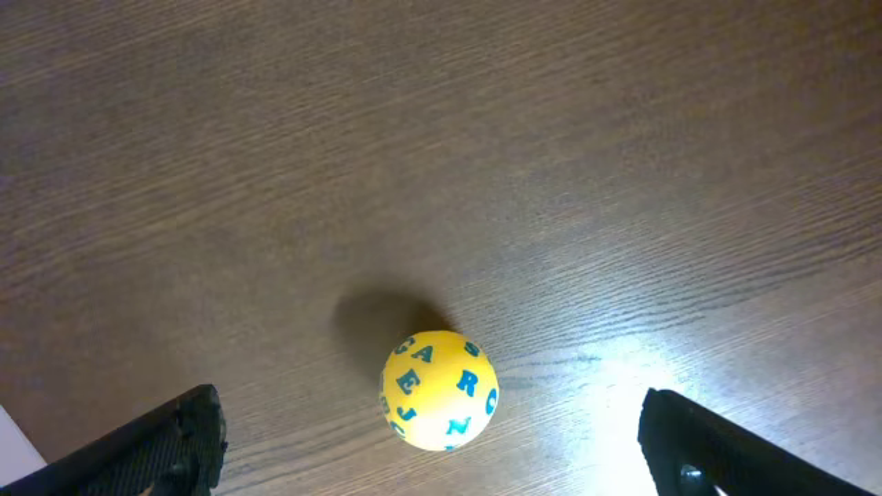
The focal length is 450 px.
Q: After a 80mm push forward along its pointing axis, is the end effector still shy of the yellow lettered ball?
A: Yes.
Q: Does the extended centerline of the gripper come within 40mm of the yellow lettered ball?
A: No.
